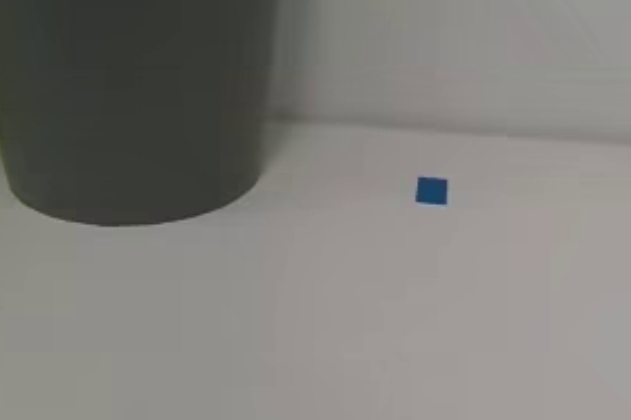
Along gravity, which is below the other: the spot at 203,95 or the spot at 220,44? spot at 203,95
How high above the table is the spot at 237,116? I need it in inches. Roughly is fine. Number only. 2
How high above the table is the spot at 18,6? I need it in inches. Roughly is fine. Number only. 5
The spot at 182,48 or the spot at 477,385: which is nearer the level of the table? spot at 477,385
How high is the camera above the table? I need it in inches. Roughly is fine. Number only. 9
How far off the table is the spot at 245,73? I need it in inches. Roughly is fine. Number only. 3
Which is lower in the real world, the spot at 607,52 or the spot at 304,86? spot at 304,86
